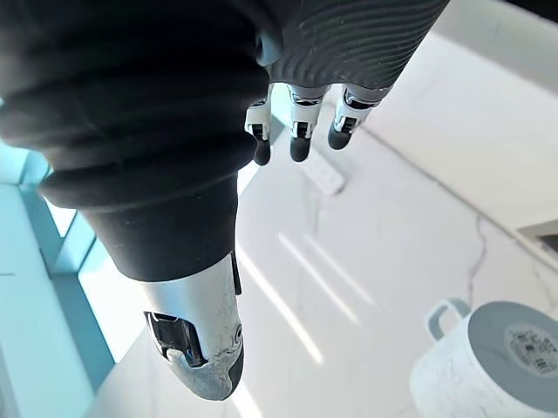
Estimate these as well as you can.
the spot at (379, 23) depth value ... 7.5 cm.
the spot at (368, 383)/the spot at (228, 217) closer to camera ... The spot at (228, 217).
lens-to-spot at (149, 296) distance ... 6.7 cm.
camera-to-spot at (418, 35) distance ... 8.0 cm.
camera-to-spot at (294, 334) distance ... 74.9 cm.
